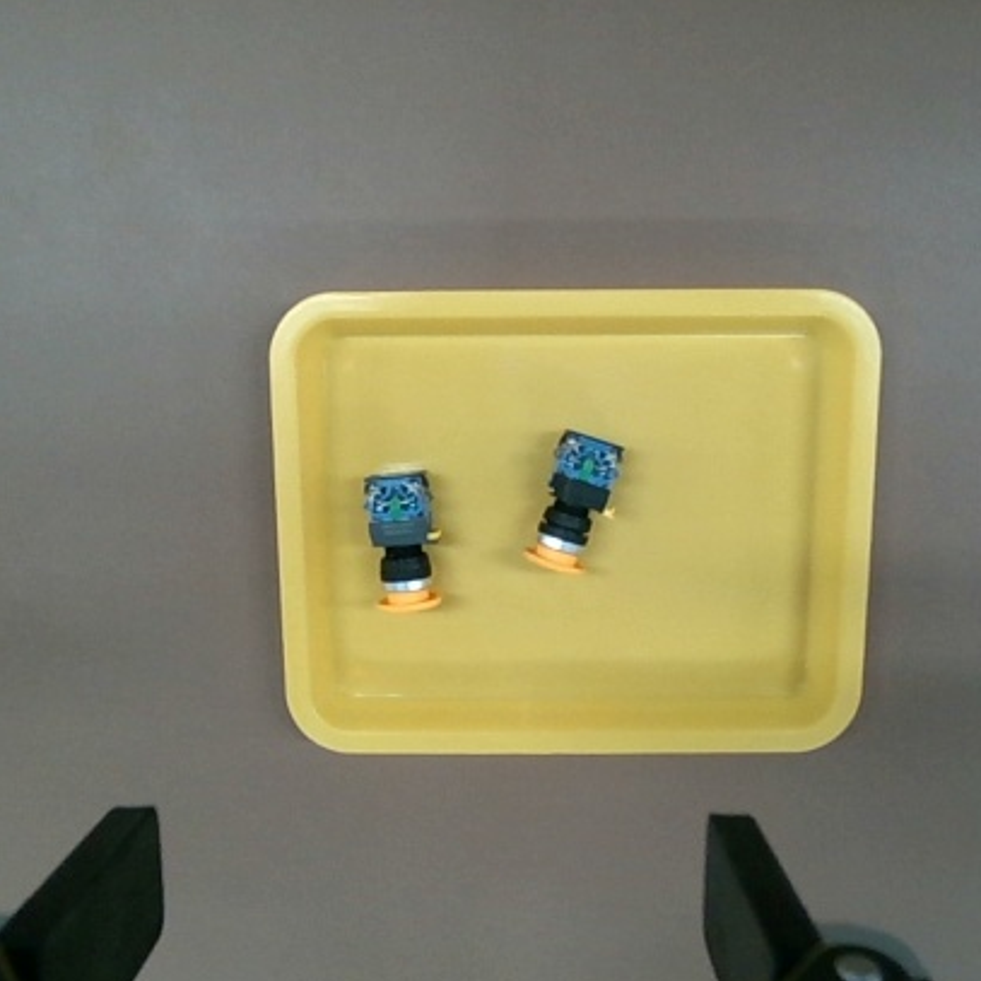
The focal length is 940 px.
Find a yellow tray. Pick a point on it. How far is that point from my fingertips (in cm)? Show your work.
Where the fingertips would meet: at (443, 837), depth ≈ 16.4 cm
Yellow tray: at (709, 627), depth ≈ 56.2 cm
Forward = object depth − fingertip depth = 56.2 − 16.4 = 39.8 cm
Right of the fingertips ≈ 13.4 cm
Down from the fingertips ≈ 1.9 cm
Straight-line distance = √(forward² + right² + down²) = √(39.8² + 13.4² + 1.9²) = 42.0 cm
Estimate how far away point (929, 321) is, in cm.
52.9
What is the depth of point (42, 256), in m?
0.531
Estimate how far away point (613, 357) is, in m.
0.536
